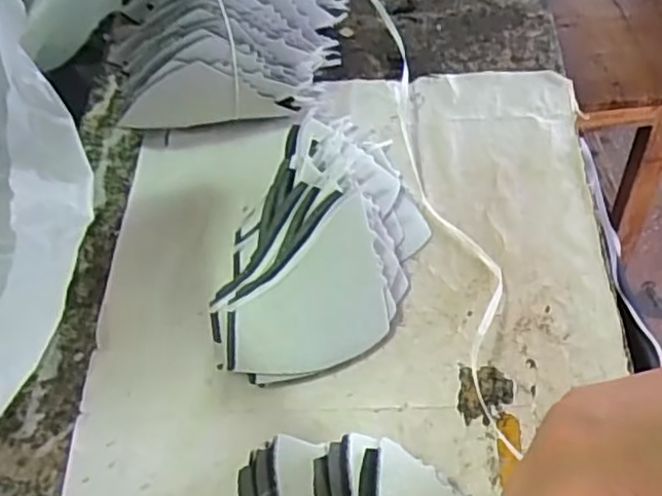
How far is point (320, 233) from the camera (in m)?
0.321
